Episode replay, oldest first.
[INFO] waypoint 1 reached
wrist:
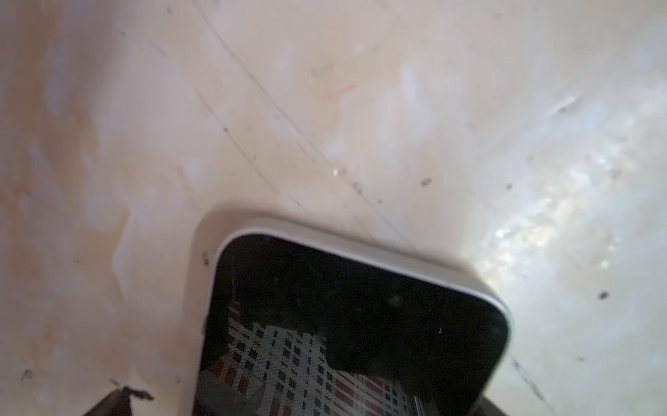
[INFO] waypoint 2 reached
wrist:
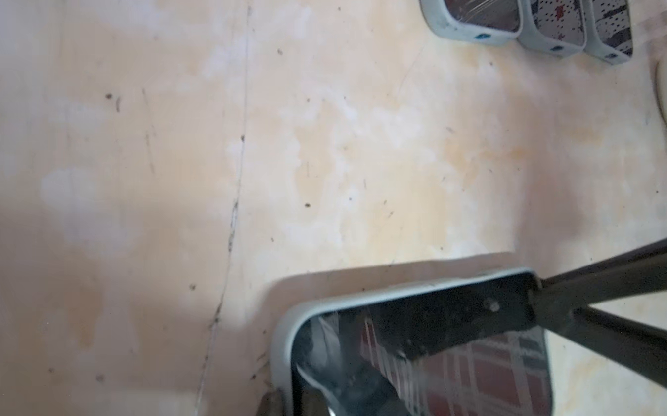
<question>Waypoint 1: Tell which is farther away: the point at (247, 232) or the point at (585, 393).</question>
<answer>The point at (585, 393).</answer>
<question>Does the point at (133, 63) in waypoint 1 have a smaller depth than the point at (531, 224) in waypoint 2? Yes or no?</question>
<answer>Yes.</answer>
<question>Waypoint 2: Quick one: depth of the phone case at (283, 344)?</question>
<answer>Roughly 9.7 cm.</answer>
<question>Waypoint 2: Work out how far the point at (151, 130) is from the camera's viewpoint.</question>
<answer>Roughly 9.0 cm.</answer>
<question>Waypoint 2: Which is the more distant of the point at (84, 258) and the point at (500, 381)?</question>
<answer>The point at (500, 381).</answer>
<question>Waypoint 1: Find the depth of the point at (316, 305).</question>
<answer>Roughly 8.3 cm.</answer>
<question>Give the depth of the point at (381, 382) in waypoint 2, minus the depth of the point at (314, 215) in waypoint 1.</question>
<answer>3.1 cm.</answer>
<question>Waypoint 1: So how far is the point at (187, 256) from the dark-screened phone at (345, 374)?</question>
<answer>Roughly 5.1 cm.</answer>
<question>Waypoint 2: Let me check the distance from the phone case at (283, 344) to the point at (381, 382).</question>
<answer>Roughly 3.9 cm.</answer>
